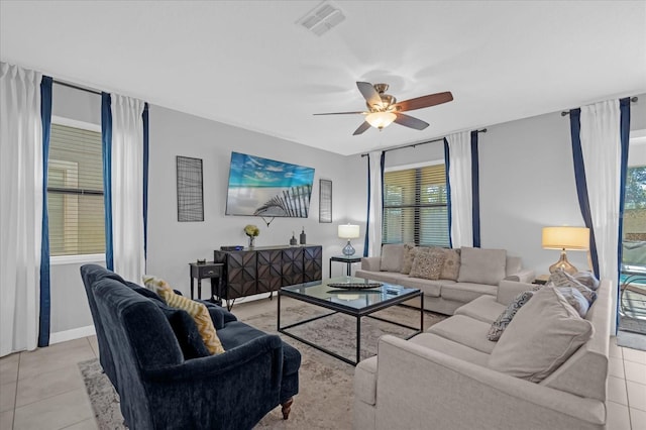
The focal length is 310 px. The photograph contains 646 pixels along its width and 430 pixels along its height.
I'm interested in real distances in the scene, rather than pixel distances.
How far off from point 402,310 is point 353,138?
288cm

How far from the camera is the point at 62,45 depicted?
2549mm

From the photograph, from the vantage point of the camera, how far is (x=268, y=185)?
16.5 ft

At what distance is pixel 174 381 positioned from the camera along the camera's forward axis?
1.32 m

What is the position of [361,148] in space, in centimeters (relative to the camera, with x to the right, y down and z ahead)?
(76, -130, 601)

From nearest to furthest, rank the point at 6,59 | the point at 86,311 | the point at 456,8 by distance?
the point at 456,8 < the point at 6,59 < the point at 86,311

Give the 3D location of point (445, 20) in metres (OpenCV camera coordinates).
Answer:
(0.87, -1.38, 2.18)

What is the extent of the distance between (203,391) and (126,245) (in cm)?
278

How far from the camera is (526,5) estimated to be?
2020 millimetres

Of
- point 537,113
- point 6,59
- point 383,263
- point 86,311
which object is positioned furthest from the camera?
point 383,263

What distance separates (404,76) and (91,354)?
3.99 m

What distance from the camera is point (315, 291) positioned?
3275 mm

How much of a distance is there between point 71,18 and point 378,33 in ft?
7.32

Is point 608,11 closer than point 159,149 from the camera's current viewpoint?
Yes

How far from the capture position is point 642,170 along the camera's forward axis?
11.9 ft

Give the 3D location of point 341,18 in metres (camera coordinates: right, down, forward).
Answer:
(0.13, -1.39, 2.17)

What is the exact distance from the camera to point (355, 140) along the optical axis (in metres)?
5.41

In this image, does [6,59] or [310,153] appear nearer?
[6,59]

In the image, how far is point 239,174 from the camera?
4637 mm

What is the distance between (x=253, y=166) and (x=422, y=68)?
2.87 meters

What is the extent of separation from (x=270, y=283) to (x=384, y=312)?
170cm

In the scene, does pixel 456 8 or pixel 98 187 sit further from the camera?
pixel 98 187

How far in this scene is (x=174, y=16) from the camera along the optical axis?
2.18 meters
